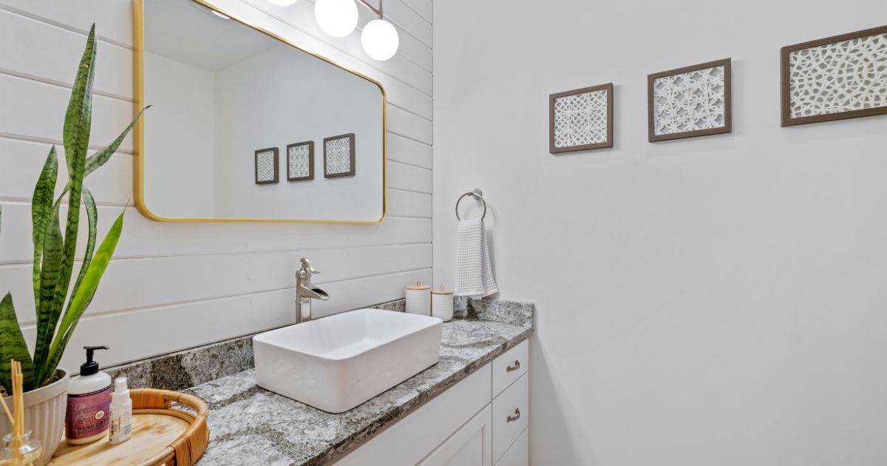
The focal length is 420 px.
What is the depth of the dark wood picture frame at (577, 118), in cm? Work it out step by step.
Endpoints: (580, 88), (580, 151)
Real span ~ 23.3 cm
Apparent span = 151 - 88 = 63 px
Distance from the camera = focal length * real span / apparent span = 420 * 23.3 / 63 = 155.3 cm
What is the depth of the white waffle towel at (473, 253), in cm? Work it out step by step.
Endpoints: (478, 219), (475, 298)
Real span ~ 32.5 cm
Apparent span = sqrt((478 - 475)**2 + (298 - 219)**2) = 79 px
Distance from the camera = focal length * real span / apparent span = 420 * 32.5 / 79 = 172.8 cm
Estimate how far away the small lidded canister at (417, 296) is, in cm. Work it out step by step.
Endpoints: (417, 280), (417, 314)
Real span ~ 13.7 cm
Apparent span = 314 - 280 = 34 px
Distance from the camera = focal length * real span / apparent span = 420 * 13.7 / 34 = 169.2 cm
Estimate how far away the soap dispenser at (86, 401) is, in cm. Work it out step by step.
Endpoints: (92, 346), (85, 444)
Real span ~ 16.9 cm
Apparent span = sqrt((92 - 85)**2 + (444 - 346)**2) = 98 px
Distance from the camera = focal length * real span / apparent span = 420 * 16.9 / 98 = 72.4 cm
